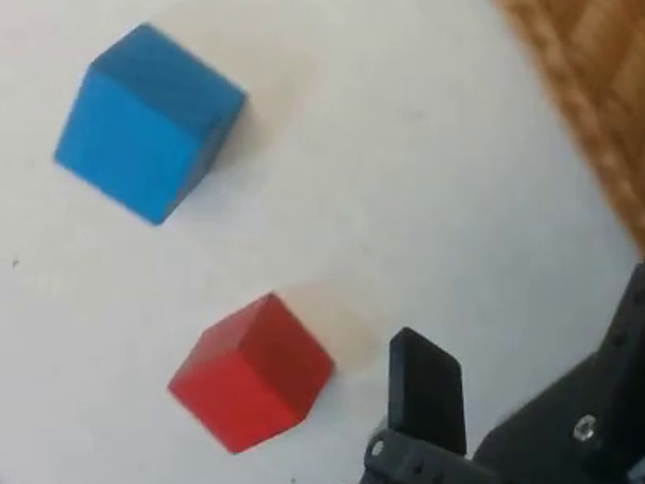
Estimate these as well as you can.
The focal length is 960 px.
Seen from the camera, which direction should I sweep my arm to get from the blue cube seen at (153, 114) over to the red cube seen at (256, 374): right or left?
A) right B) left
A
If this photo were printed on thin paper and viewed through the back against a light, would the red cube seen at (256, 374) appear to the left or right of the blue cube seen at (153, 114)?
A) right B) left
B
If y counts upward from the bottom of the image, does min(y of the blue cube seen at (153, 114), y of the red cube seen at (256, 374)) equal the y of the blue cube seen at (153, 114)?
A) no B) yes
A
